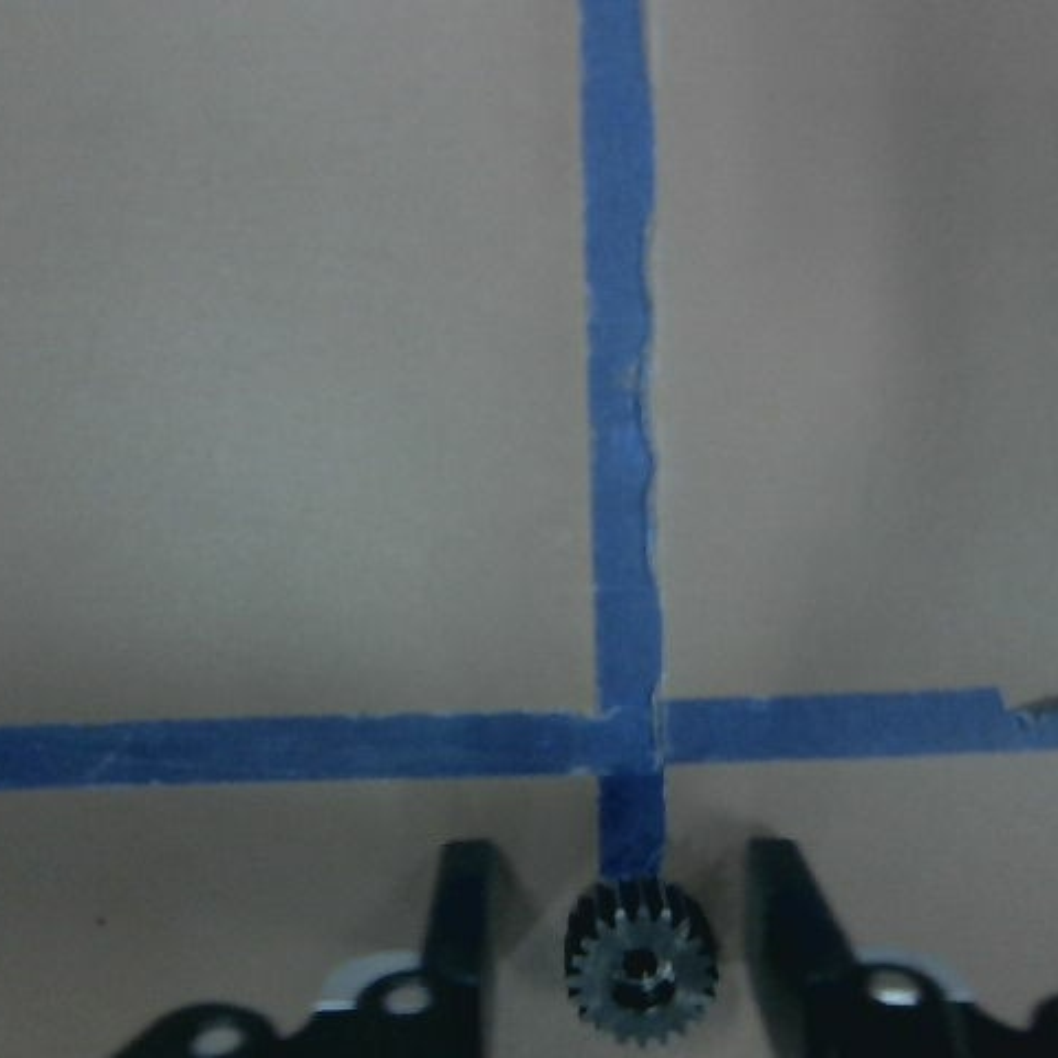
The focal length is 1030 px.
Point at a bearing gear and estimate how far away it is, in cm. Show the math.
Location: (638, 948)
Edge pixels: (565, 968), (712, 956)
Apparent size = √((712 - 565)² + (968 - 956)²) = 147 px
Physical size ≈ 2.2 cm
Depth = focal length · physical size / apparent size = 1030 · 2.2 / 147 = 15.4 cm
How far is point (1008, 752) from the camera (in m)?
0.158
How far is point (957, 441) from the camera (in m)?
0.147
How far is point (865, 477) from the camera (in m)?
0.148
